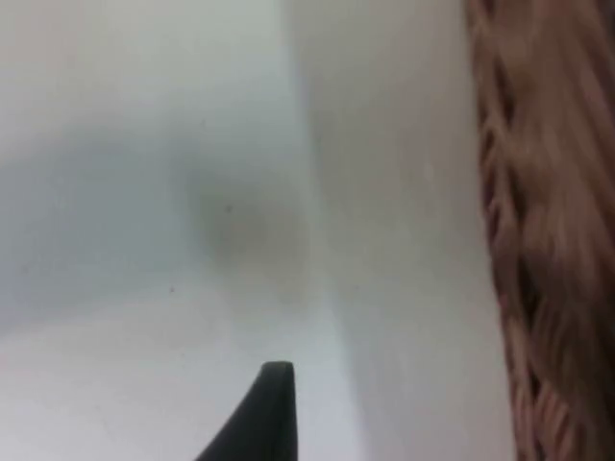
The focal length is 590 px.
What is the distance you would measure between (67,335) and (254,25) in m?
0.084

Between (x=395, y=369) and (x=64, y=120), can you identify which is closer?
(x=64, y=120)

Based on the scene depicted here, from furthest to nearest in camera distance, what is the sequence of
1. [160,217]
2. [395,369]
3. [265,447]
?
1. [395,369]
2. [160,217]
3. [265,447]

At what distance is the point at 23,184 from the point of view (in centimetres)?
12.9

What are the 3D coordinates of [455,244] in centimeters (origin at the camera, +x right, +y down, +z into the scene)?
(3.9, 0.1, 16.0)

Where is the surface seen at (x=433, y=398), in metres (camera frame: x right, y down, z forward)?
(0.035, 0.044, 0.167)

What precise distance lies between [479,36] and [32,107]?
10.5 cm

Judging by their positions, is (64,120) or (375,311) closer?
(64,120)

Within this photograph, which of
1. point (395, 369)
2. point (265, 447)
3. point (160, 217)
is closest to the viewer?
point (265, 447)

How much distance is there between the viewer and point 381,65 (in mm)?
146

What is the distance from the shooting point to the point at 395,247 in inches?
6.13

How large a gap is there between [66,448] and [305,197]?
83 mm

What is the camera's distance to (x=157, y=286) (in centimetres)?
14.1

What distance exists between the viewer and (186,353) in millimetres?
145

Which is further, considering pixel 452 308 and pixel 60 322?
pixel 452 308

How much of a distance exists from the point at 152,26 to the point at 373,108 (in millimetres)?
55

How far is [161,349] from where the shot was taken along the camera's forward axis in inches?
5.65

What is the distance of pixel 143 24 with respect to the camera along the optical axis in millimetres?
130

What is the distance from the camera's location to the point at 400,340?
16.1 cm

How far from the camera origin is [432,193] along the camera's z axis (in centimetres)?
15.6

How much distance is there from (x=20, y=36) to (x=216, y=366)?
0.283ft

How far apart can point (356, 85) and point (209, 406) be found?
0.290 feet

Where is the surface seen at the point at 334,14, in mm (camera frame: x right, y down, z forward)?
(6, -54, 141)
